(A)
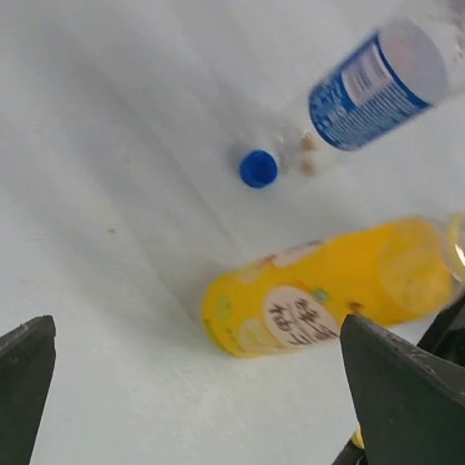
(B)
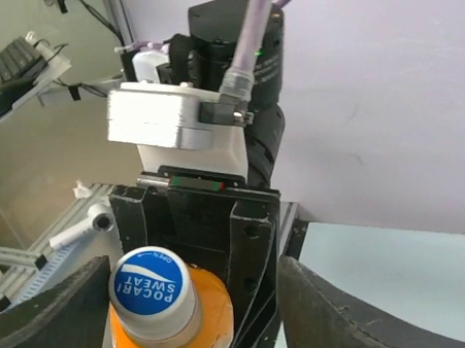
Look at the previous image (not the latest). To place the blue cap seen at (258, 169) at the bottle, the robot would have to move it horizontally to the right in the image.
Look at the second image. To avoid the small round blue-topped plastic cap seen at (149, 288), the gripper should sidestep right.
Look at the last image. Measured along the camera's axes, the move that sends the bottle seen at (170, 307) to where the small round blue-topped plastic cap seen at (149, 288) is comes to 0.8 centimetres left, 0.6 centimetres up and 0.1 centimetres forward.
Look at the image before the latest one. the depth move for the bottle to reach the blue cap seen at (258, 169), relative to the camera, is farther
